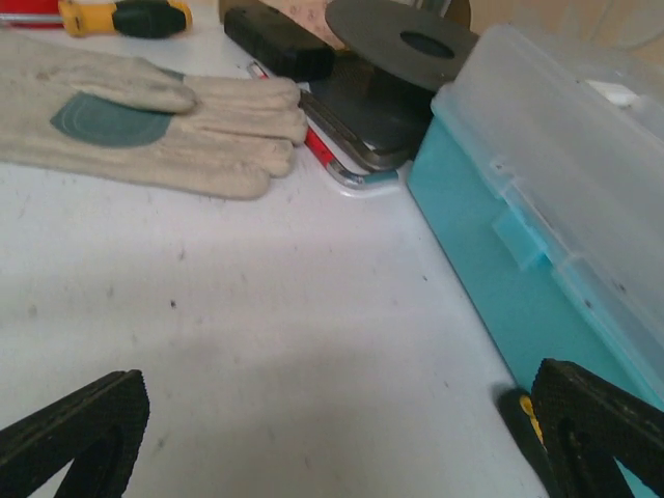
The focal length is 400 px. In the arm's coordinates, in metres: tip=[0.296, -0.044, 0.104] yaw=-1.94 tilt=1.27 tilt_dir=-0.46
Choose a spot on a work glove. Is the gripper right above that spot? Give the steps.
Work glove: at (100, 114)
Where the gripper would land: (268, 493)
Gap right in the picture ≈ -0.144 m
Gap up in the picture ≈ 0.208 m
Picture right, in the arm's axes = (cos(yaw), sin(yaw)) = (cos(-1.94), sin(-1.94)) = (-0.361, -0.933)
Picture up, in the arm's axes = (-sin(yaw), cos(yaw)) = (0.933, -0.361)
Move = gap right × picture right + gap up × picture up = -0.144 × (-0.361, -0.933) + 0.208 × (0.933, -0.361) = (0.246, 0.059) m
New position = tip + move = (0.296, -0.044) + (0.246, 0.059) = (0.542, 0.015) m
Length of the move = √(0.246² + 0.059²) = 0.253 m
Lined up (within 0.02 m)? 0.253 ≥ 0.02, so no
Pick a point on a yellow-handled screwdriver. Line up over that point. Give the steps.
Yellow-handled screwdriver: at (130, 18)
Where the gripper would land: (268, 493)
Gap right in the picture ≈ -0.173 m
Gap up in the picture ≈ 0.348 m
Picture right, in the arm's axes = (cos(yaw), sin(yaw)) = (cos(-1.94), sin(-1.94)) = (-0.361, -0.933)
Picture up, in the arm's axes = (-sin(yaw), cos(yaw)) = (0.933, -0.361)
Move = gap right × picture right + gap up × picture up = -0.173 × (-0.361, -0.933) + 0.348 × (0.933, -0.361) = (0.387, 0.036) m
New position = tip + move = (0.296, -0.044) + (0.387, 0.036) = (0.683, -0.008) m
Length of the move = √(0.387² + 0.036²) = 0.389 m
Lined up already (within 0.02 m)? 0.389 ≥ 0.02, so no
